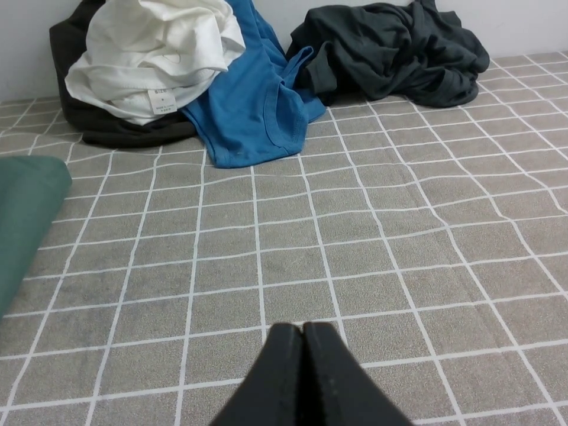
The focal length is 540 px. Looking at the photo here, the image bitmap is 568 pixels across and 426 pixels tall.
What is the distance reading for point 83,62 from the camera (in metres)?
0.601

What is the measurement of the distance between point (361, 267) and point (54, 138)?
413mm

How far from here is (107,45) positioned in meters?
0.591

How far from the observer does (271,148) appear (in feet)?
1.786

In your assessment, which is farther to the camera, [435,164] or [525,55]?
[525,55]

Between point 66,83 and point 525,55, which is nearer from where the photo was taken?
point 66,83

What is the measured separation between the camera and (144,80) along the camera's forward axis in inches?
22.47

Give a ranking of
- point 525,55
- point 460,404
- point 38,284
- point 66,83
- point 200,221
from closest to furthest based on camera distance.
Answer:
point 460,404
point 38,284
point 200,221
point 66,83
point 525,55

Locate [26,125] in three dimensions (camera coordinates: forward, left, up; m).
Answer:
(0.658, 0.313, 0.107)

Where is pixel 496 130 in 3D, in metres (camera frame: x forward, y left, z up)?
(0.562, -0.221, 0.086)

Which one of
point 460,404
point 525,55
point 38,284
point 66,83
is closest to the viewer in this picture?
point 460,404

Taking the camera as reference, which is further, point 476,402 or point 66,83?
point 66,83

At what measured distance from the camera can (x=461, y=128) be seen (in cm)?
57.0

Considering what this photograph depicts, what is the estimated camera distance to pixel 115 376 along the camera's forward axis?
310 mm

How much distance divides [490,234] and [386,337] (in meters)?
0.138

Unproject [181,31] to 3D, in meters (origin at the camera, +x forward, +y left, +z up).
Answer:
(0.572, 0.108, 0.192)

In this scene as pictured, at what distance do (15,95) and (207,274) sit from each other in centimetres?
52.8

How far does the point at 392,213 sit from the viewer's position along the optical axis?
17.22 inches

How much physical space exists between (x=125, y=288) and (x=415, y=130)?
349mm

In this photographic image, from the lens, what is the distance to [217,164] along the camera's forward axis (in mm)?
530

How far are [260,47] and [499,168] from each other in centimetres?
29.4

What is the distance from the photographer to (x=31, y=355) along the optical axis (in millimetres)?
328

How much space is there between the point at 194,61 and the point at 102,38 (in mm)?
114
